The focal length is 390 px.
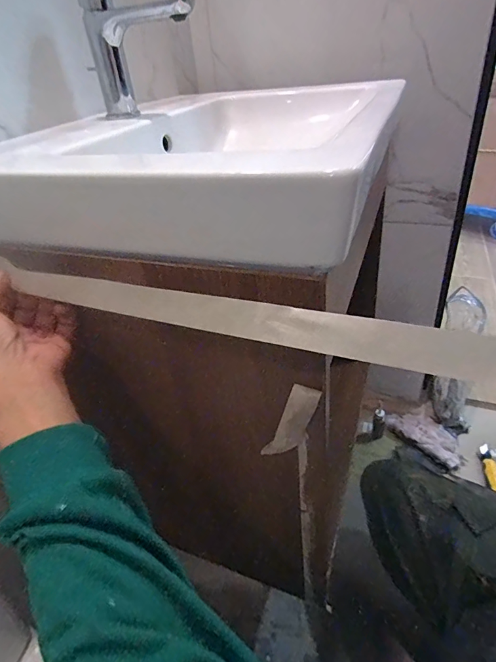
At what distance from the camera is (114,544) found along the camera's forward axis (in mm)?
273

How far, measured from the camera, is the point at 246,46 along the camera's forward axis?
75.0 cm

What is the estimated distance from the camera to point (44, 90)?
1.672 ft

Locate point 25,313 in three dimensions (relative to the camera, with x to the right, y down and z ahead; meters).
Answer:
(-0.218, -0.019, 0.385)

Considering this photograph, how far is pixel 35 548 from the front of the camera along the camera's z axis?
261 mm

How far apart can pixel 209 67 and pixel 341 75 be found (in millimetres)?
283

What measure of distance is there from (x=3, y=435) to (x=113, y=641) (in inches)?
5.90

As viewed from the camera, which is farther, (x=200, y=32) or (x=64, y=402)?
(x=200, y=32)

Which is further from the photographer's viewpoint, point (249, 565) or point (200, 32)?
point (200, 32)

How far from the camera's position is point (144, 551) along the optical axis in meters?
0.280

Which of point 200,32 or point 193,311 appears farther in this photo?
point 200,32

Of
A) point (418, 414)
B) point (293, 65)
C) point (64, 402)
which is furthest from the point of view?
point (418, 414)

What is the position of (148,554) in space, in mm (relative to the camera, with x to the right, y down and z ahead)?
(-67, 149, 280)

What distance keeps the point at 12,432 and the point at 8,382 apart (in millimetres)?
38

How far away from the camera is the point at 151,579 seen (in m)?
0.269

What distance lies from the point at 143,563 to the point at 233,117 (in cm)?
66.8

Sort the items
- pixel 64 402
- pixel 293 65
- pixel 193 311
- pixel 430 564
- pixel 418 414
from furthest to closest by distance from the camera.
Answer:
pixel 418 414 > pixel 293 65 > pixel 430 564 > pixel 64 402 > pixel 193 311

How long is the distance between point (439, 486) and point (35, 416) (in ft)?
2.111

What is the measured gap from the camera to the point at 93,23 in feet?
1.521

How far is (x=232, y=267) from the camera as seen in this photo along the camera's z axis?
29.5 cm

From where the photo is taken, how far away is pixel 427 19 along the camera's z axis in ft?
2.021

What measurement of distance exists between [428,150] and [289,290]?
0.646m

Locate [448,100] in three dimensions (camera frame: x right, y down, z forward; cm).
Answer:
(37.2, -42.7, 67.5)
